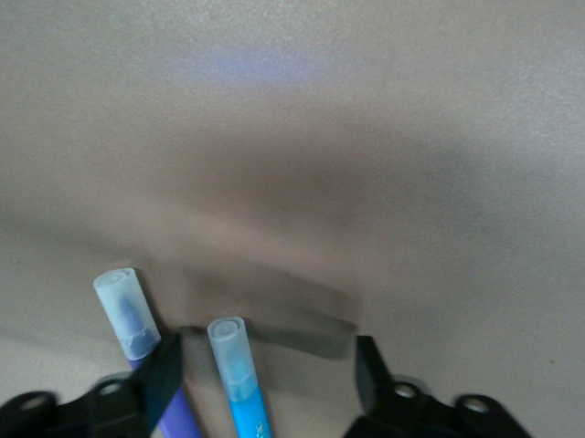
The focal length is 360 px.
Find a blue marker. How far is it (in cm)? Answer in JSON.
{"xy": [228, 337], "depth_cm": 14.9}
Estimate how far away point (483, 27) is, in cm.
10.7
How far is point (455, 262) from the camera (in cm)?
13.9
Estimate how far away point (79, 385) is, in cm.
16.7
